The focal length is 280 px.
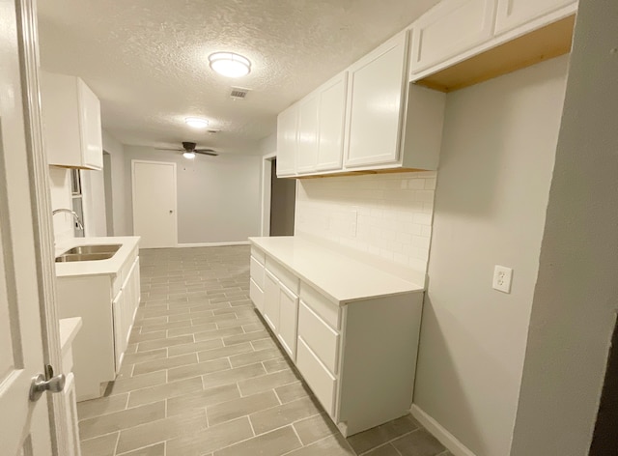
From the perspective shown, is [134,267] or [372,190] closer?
[372,190]

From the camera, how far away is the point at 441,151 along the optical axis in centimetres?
167

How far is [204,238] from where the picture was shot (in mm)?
6707

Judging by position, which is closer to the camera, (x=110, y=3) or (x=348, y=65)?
(x=110, y=3)

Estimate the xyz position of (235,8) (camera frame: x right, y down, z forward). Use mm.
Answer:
(-376, -1117, 1423)

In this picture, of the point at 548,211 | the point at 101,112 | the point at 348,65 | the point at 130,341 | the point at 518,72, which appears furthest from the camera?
the point at 101,112

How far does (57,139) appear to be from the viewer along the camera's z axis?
7.64ft

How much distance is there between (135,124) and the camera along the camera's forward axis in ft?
13.2

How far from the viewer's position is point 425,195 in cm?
179

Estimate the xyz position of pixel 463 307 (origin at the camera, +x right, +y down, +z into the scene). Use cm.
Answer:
(86, 44, 156)

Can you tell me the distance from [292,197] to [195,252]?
2461mm

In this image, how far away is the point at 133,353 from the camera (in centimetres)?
240

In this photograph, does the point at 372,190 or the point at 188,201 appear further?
the point at 188,201

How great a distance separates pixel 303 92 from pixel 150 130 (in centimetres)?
310

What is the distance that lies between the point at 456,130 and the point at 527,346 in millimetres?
1435

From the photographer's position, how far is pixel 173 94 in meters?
2.73

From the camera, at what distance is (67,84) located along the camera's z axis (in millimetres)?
2338

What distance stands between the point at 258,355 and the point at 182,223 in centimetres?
486

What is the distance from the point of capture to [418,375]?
6.06ft

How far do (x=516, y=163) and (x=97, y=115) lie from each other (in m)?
3.52

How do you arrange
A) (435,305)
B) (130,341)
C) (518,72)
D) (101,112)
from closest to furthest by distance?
1. (518,72)
2. (435,305)
3. (130,341)
4. (101,112)

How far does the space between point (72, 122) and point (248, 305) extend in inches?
98.6

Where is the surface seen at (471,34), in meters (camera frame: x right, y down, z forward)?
(0.70, -0.83, 1.21)
